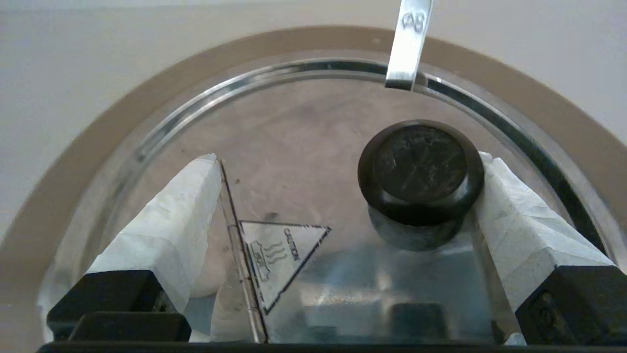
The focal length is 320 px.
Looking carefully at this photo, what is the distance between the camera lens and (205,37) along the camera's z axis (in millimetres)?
247

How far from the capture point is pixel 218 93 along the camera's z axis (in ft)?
0.63

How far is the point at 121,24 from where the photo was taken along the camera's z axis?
0.26 m
